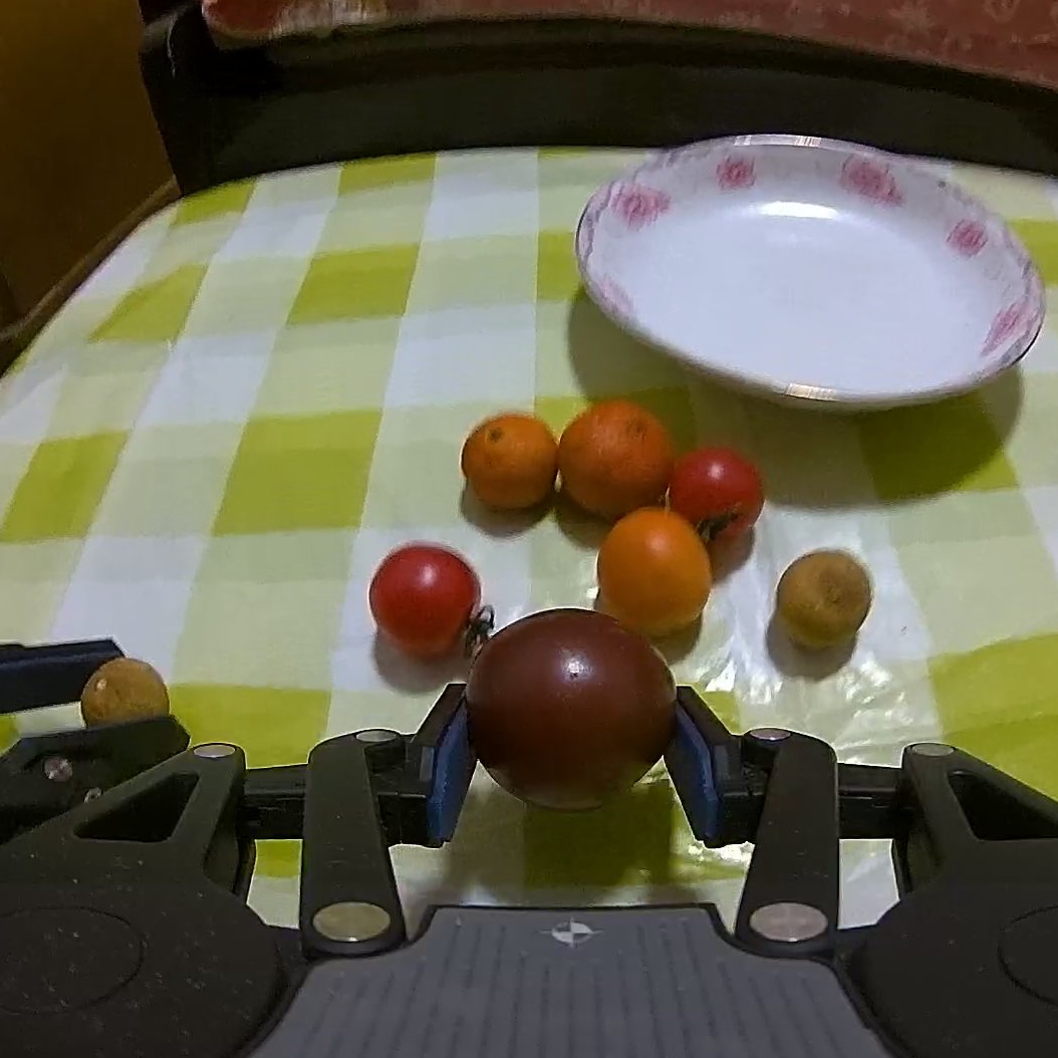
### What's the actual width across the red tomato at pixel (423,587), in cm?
Something like 2.7 cm.

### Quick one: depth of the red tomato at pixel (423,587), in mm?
Depth: 186 mm.

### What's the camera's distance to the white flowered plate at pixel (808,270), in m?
The camera is 0.279 m from the white flowered plate at pixel (808,270).

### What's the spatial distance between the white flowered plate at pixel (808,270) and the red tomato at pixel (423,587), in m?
The distance is about 0.201 m.

